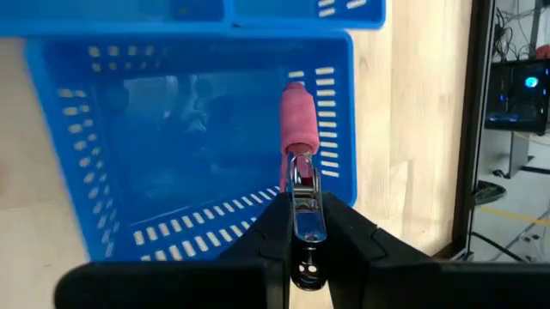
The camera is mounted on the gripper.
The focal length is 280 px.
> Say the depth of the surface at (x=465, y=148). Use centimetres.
37.6 centimetres.
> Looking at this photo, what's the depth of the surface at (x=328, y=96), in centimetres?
18.2 centimetres.
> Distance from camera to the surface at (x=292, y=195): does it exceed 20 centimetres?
No.
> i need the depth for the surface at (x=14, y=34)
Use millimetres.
85 millimetres.
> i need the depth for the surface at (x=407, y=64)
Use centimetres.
28.8 centimetres.
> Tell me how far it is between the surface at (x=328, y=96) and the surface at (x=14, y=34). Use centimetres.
15.1 centimetres.
